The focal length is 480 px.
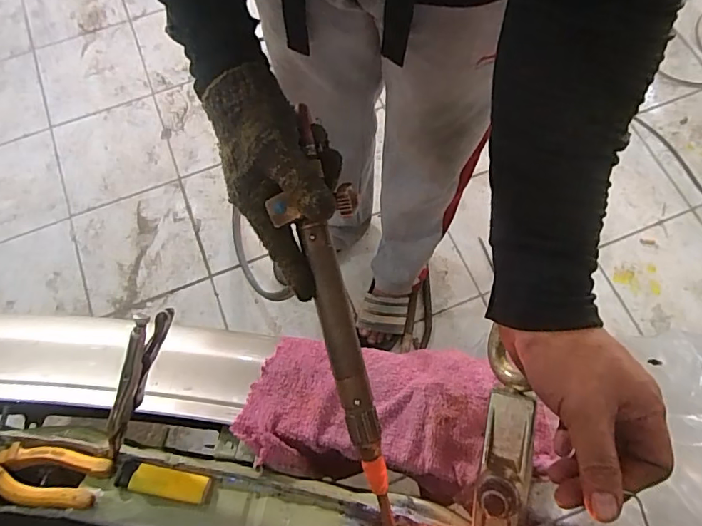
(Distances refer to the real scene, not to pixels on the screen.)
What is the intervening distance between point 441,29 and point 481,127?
209mm

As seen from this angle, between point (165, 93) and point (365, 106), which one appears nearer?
point (365, 106)

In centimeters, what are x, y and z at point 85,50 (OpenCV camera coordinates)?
(-86.5, -69.3, 157.9)

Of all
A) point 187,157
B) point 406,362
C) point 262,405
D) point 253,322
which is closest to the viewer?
point 262,405

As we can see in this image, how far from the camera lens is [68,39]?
1607mm

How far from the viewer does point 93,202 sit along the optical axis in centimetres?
137.8

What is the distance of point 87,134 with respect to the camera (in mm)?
1462

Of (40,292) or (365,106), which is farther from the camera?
(40,292)

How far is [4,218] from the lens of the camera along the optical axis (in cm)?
138.9

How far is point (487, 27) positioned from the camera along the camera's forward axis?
51.9 centimetres

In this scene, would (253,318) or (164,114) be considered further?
(164,114)

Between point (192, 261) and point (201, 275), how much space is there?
1.90 inches

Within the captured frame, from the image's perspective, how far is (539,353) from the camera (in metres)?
0.304

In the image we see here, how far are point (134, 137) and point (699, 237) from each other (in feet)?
5.200

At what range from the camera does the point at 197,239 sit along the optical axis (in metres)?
1.293

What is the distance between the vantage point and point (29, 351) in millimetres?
525

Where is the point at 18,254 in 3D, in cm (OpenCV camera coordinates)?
(-92.7, -2.3, 134.8)

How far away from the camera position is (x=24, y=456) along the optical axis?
0.447 meters

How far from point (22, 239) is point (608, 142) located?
151.8cm

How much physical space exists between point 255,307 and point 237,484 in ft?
2.666

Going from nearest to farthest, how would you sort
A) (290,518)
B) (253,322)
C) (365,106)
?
1. (290,518)
2. (365,106)
3. (253,322)

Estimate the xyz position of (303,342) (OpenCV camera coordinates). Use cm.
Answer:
(-5.4, 9.1, 55.4)

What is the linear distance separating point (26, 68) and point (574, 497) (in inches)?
75.14
